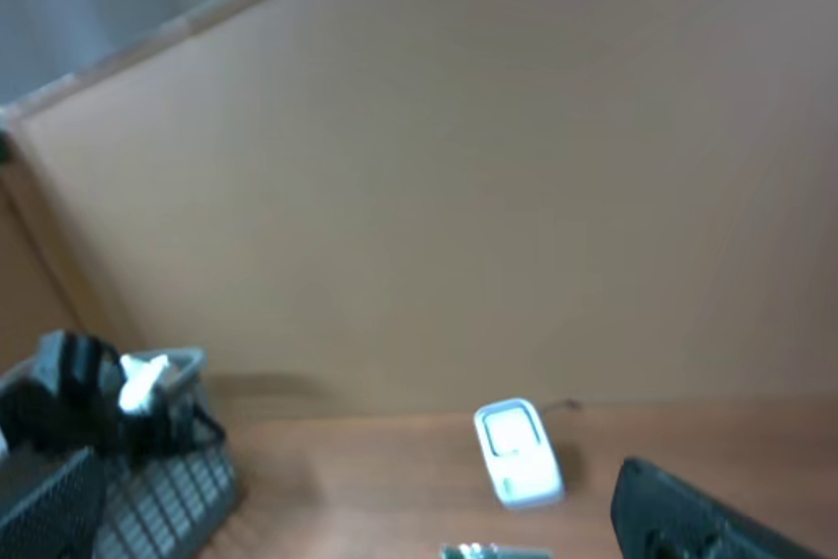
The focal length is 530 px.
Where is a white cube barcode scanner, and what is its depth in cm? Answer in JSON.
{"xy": [510, 428], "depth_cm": 77.4}
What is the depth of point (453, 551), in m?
0.703
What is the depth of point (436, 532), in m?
0.746
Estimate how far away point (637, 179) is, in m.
0.691
